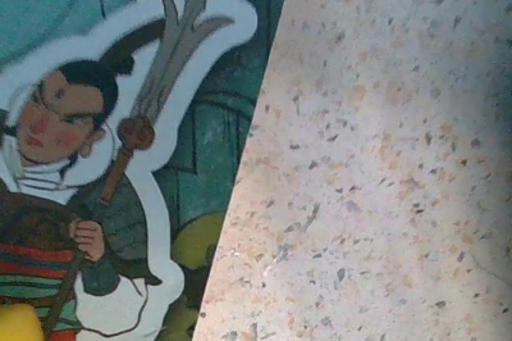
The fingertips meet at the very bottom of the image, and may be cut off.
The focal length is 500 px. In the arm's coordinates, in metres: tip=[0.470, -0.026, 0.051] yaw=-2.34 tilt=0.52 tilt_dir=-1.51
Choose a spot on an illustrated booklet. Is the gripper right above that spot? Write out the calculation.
Illustrated booklet: pixel (39, 39)
Spot straight below the gripper: (238, 274)
Offset right in the picture ≈ -0.043 m
Offset up in the picture ≈ 0.056 m
Picture right, in the arm's axes = (cos(yaw), sin(yaw)) = (cos(-2.34), sin(-2.34)) = (-0.696, -0.718)
Picture up, in the arm's axes = (-sin(yaw), cos(yaw)) = (0.718, -0.696)
Move = offset right · picture right + offset up · picture up = -0.043 · (-0.696, -0.718) + 0.056 · (0.718, -0.696) = (0.070, -0.008) m
New position = tip + move = (0.470, -0.026) + (0.070, -0.008) = (0.540, -0.034) m
Length of the move = √(0.070² + (-0.008)²) = 0.070 m
Lined up (within 0.02 m)? 0.070 ≥ 0.02, so no
